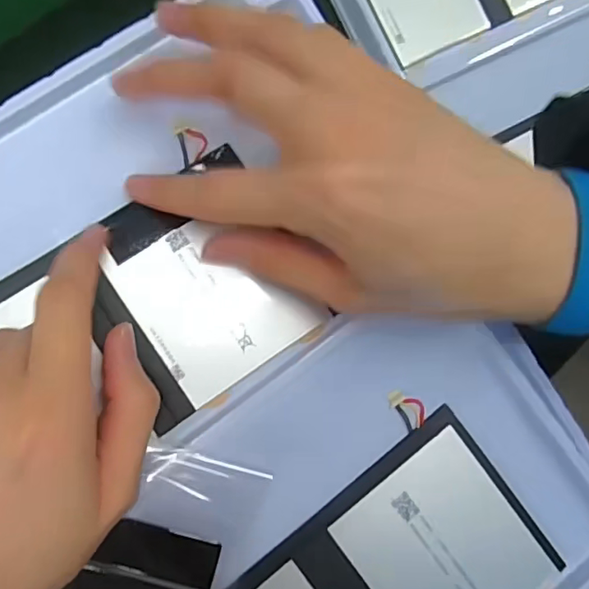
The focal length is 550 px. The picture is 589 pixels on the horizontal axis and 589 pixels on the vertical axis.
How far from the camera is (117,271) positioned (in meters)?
0.23

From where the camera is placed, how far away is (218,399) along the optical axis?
232mm

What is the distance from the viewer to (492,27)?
1.349ft

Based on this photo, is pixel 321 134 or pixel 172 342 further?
pixel 172 342

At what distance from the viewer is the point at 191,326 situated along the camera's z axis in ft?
0.77

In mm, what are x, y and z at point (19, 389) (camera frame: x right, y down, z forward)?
(-86, 30, 162)

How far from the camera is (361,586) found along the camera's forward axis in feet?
0.77

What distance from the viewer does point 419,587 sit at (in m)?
0.24

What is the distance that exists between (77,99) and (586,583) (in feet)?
1.01

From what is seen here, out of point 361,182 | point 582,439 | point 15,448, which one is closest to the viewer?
point 15,448

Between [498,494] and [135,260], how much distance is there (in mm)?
194

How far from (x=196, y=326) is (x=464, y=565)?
0.523 ft

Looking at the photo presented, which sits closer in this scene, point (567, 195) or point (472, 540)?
point (567, 195)

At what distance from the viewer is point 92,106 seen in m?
0.23

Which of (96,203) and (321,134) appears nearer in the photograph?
(321,134)

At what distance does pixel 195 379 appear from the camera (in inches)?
9.09

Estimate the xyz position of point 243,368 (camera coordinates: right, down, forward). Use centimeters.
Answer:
(-2.3, 3.3, 23.6)

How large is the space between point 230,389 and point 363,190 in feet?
0.34

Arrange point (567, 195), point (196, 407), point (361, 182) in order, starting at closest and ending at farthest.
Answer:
1. point (361, 182)
2. point (567, 195)
3. point (196, 407)

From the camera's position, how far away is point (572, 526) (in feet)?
0.85

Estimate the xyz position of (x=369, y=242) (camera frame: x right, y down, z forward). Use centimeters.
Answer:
(2.4, -1.7, 18.9)

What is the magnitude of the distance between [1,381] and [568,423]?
0.25 m

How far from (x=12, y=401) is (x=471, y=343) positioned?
0.631 feet
